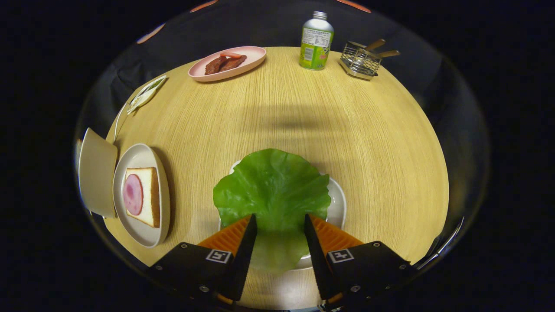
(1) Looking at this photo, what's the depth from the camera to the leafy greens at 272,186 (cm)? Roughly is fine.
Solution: 14 centimetres
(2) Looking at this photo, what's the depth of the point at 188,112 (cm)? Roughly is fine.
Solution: 22 centimetres
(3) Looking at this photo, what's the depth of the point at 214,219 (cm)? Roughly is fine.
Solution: 16 centimetres
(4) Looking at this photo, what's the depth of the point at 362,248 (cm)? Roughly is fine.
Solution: 6 centimetres
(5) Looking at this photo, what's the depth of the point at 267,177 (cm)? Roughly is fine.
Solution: 14 centimetres
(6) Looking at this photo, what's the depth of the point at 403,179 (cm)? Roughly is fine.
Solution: 16 centimetres
